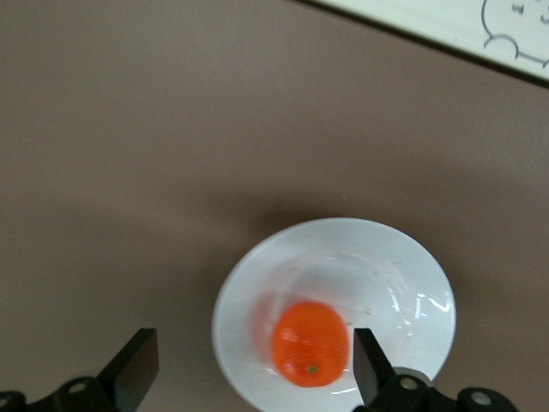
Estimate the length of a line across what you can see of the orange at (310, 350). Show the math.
True size ≈ 7.2 cm
Edges: (310, 302), (310, 386)
Apparent size = 386 - 302 = 84 px
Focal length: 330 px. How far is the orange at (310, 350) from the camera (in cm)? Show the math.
Distance = focal length × true size / apparent size = 330 × 7.2 / 84 = 28.3 cm
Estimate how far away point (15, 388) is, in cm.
35.3
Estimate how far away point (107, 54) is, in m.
0.270
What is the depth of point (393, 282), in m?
0.313
